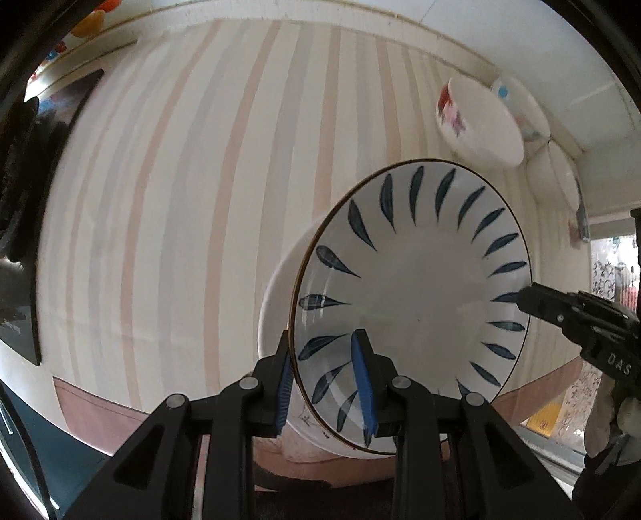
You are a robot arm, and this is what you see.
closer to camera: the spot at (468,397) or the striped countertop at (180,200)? The spot at (468,397).
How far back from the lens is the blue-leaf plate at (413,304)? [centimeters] 14.5 cm.
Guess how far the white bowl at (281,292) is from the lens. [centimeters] 16.8 cm.
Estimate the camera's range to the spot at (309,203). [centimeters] 18.5 cm.
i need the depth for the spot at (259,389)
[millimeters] 72 mm.
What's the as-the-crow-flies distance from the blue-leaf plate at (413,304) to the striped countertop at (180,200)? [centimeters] 18.7 cm.
